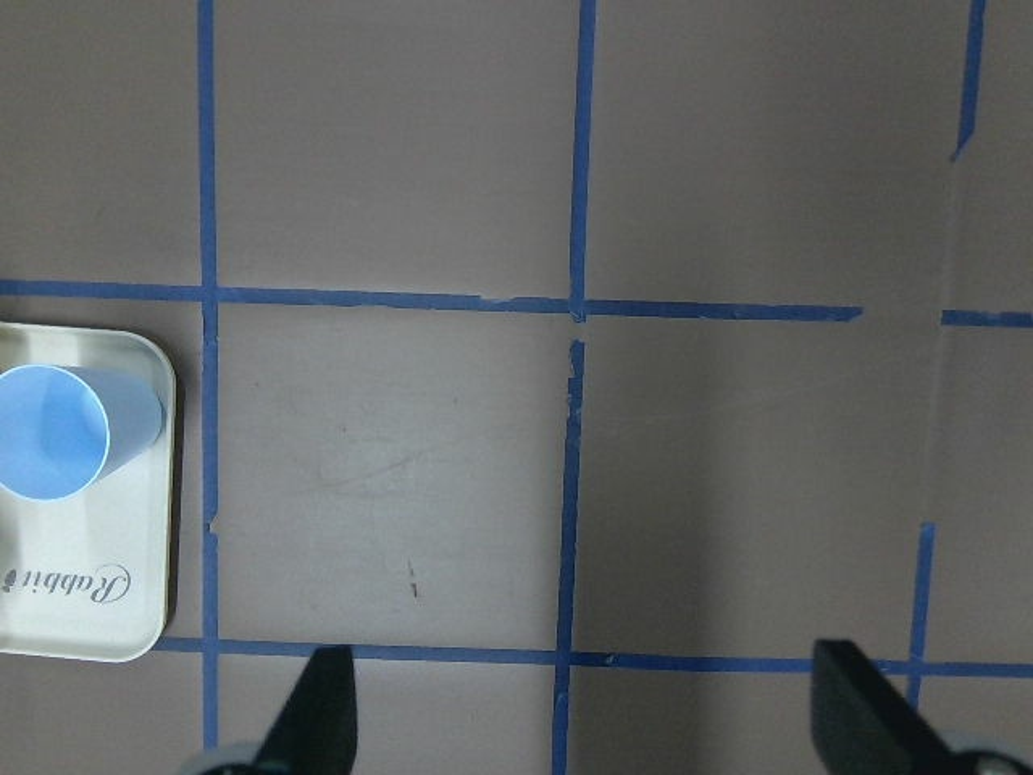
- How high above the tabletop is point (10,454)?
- 7.0 centimeters
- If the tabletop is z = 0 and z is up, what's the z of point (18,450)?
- 6.2 centimeters
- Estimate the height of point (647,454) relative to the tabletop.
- 0.0 centimeters
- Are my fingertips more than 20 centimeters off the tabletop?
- yes
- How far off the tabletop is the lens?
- 48.8 centimeters
